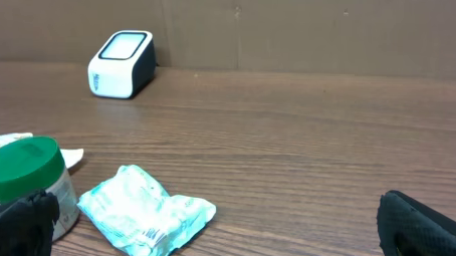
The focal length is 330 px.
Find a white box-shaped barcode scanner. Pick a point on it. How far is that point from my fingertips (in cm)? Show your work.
Where the fingertips would meet: at (222, 206), depth ≈ 9.5 cm
White box-shaped barcode scanner: at (122, 66), depth ≈ 55.3 cm
Ahead = object depth - fingertip depth = 55.3 - 9.5 = 45.8 cm
Right of the fingertips ≈ -17.1 cm
Down from the fingertips ≈ -6.9 cm
Distance = √(ahead² + right² + down²) = √(45.8² + (-17.1)² + (-6.9)²) = 49.4 cm
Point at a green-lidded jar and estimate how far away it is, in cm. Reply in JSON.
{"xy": [23, 168], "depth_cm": 27.9}
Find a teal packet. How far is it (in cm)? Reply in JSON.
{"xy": [149, 222], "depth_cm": 29.3}
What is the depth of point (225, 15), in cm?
61.7
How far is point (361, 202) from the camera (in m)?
0.33
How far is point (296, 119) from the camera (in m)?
0.47
